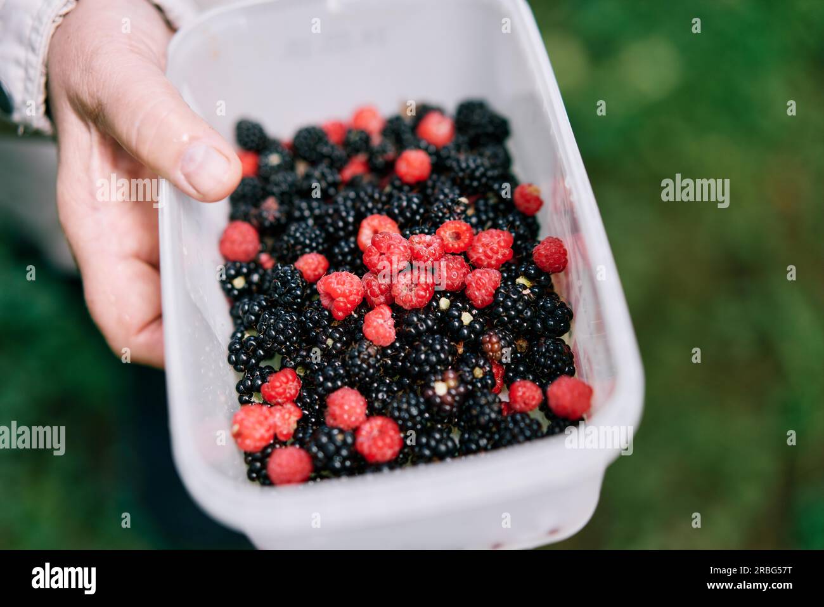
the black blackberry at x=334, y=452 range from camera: 29.7 centimetres
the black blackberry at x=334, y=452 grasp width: 1.9 centimetres
